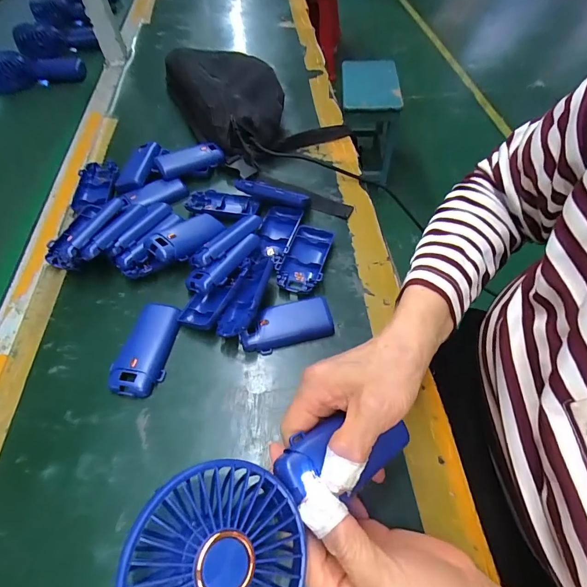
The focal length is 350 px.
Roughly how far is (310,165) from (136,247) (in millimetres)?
266

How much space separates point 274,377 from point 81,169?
0.419 metres

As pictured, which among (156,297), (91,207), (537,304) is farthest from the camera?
(91,207)

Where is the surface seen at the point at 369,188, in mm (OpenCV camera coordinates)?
(367, -506, 1695)

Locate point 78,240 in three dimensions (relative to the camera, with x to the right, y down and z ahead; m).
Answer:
(-0.227, -0.056, 0.373)

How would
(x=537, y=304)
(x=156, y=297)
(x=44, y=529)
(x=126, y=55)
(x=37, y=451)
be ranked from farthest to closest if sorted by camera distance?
(x=126, y=55) → (x=156, y=297) → (x=37, y=451) → (x=44, y=529) → (x=537, y=304)

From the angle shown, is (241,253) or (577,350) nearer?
(577,350)

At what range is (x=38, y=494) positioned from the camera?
279 mm

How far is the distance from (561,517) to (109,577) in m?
0.292

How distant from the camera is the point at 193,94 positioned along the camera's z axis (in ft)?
1.693

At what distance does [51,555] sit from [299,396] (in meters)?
0.222

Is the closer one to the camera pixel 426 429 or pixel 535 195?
pixel 535 195

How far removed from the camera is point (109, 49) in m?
0.722

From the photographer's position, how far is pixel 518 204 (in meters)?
0.292

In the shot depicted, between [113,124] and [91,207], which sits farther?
[113,124]

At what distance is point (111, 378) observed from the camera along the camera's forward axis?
1.065 ft

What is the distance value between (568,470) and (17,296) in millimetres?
506

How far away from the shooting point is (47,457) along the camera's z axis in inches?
11.57

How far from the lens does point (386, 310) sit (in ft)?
1.227

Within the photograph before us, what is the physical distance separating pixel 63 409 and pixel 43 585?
0.412 ft

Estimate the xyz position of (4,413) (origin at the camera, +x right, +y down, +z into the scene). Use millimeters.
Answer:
(-256, 106, 314)

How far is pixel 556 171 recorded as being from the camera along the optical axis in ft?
0.805

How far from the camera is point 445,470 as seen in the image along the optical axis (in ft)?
0.940
